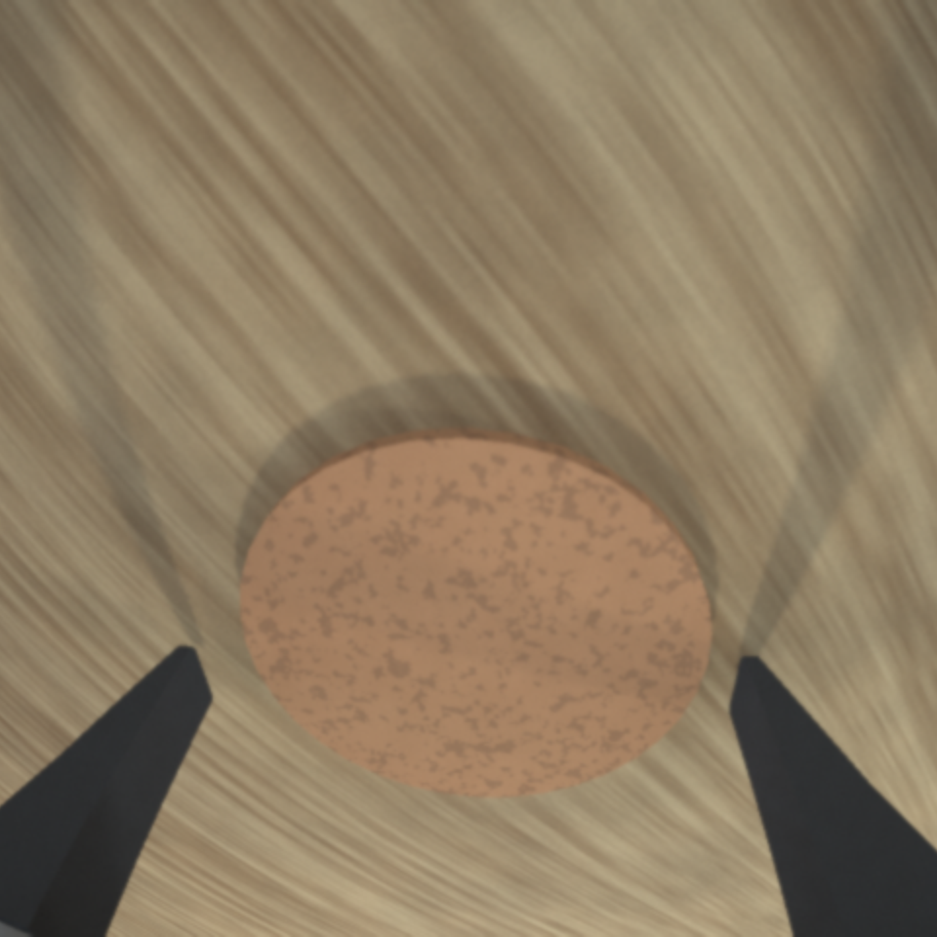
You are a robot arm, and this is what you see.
**Question:** Left or right: where is the point at (295, 896) relative to the jaws?
**Answer:** left

**Question:** Tell me whether the coaster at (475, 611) is above or below the gripper axis in the wrist view, and how far. (in millimetres) Number only. Count down as positive.
**Answer:** -19

**Question:** how far should the hand go to the side and up or down to be in front of the point at (350, 852)
(in millimetres) Number only. Count left and down as positive.
**Answer:** +37, +75

**Question:** Up or down relative to the camera picture to get the arm pointing at the point at (295, 896)?
**Answer:** down

